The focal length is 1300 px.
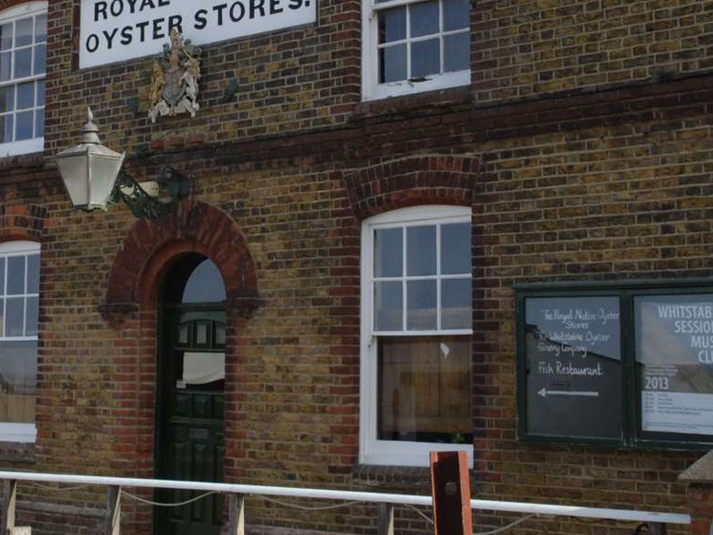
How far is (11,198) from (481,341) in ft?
17.5

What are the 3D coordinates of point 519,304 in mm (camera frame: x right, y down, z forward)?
(1099, 246, 9067)

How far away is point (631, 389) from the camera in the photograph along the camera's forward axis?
28.0ft

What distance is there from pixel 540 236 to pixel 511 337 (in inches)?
28.6

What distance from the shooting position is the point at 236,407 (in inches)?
417

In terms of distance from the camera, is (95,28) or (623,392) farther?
(95,28)

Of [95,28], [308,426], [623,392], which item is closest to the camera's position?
[623,392]

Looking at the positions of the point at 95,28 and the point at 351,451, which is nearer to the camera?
the point at 351,451

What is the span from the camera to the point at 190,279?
451 inches

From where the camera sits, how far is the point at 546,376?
8.91 m

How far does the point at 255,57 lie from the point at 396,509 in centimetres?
386

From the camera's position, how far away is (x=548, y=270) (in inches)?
357

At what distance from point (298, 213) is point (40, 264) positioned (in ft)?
10.5

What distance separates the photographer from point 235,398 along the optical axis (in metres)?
10.6

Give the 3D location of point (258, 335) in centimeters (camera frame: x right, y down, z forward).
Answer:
(-79, 55, 1048)

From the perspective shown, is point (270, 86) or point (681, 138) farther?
point (270, 86)

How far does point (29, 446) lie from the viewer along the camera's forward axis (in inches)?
473

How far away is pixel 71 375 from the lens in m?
11.7

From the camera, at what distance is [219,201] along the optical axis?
35.5ft

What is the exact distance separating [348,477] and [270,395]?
0.96m

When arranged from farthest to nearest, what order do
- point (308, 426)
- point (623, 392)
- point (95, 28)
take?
point (95, 28), point (308, 426), point (623, 392)

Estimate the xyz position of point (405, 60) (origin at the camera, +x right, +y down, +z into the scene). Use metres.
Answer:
(0.38, -1.62, 10.20)

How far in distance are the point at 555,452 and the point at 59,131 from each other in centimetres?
577
